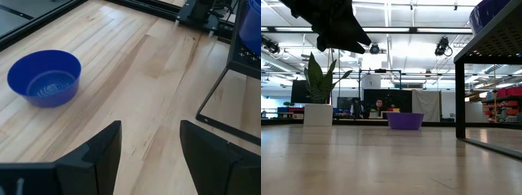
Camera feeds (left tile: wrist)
What's the camera depth reading for the blue mini bowl at (x=45, y=77)? [mm] Number only.
351
hmm, the blue mini bowl at (x=45, y=77)... left of my hand or right?
left
